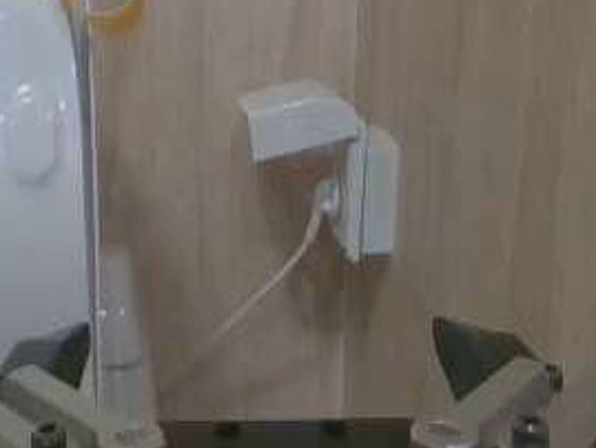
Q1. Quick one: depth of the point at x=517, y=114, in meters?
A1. roughly 0.537 m

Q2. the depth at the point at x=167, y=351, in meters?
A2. roughly 0.837 m

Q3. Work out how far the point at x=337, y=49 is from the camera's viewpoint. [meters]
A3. roughly 0.838 m

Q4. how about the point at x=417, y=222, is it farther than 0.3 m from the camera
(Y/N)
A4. Y

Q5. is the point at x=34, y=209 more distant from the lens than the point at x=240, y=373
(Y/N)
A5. N

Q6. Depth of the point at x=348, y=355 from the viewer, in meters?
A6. roughly 0.863 m

